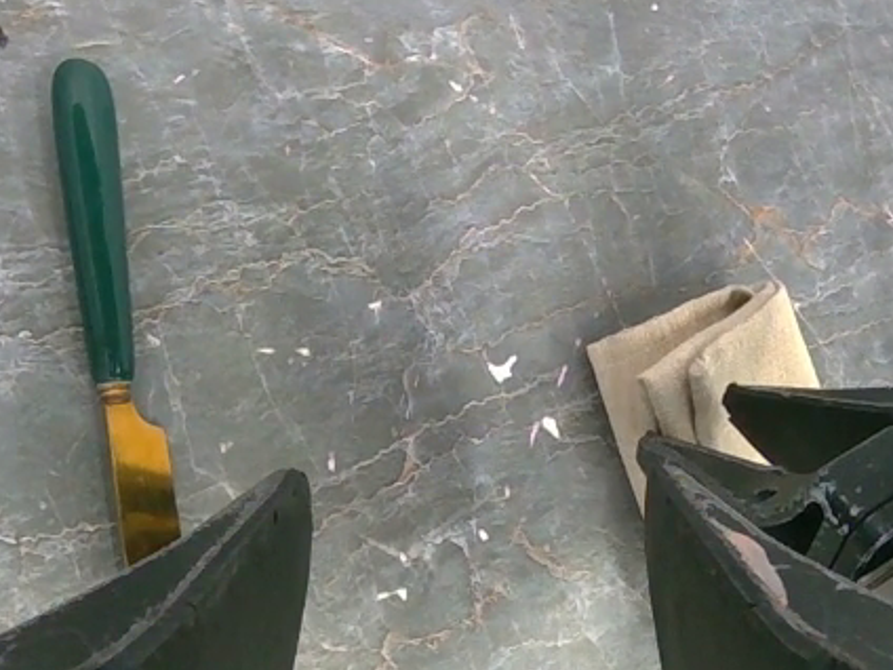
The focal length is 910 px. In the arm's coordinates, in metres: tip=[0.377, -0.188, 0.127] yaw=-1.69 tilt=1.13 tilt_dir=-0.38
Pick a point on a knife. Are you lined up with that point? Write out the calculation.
Knife: at (106, 291)
Where the gripper would land if it went straight down: (273, 512)
Offset right in the image ≈ -0.048 m
Offset up in the image ≈ 0.053 m
Image right, in the arm's axes = (cos(yaw), sin(yaw)) = (cos(-1.69), sin(-1.69)) = (-0.119, -0.993)
Image up, in the arm's axes = (-sin(yaw), cos(yaw)) = (0.993, -0.119)
Move = offset right × image right + offset up × image up = -0.048 × (-0.119, -0.993) + 0.053 × (0.993, -0.119) = (0.058, 0.041) m
New position = tip + move = (0.377, -0.188) + (0.058, 0.041) = (0.435, -0.147) m
Distance to move = √(0.058² + 0.041²) = 0.071 m
Lined up (within 0.02 m)? 0.071 ≥ 0.02, so no
